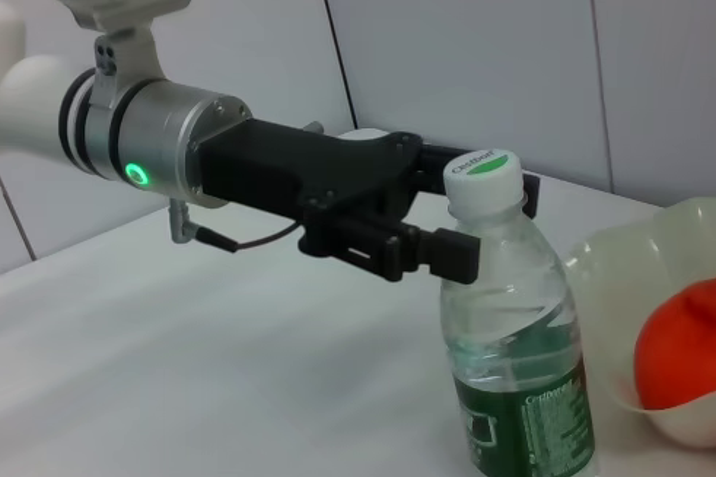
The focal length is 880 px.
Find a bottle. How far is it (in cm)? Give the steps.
Position in the image: (516, 355)
Opposite edges: (446, 350), (578, 325)
Size in pixels = sqrt((578 - 446)^2 + (350 - 325)^2) = 134 px
Real size: about 5.7 cm
Distance = focal length * real size / size in pixels = 880 * 5.7 / 134 = 37.4 cm
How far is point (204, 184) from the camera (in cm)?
40.8
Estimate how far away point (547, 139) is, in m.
0.771
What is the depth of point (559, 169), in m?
0.775
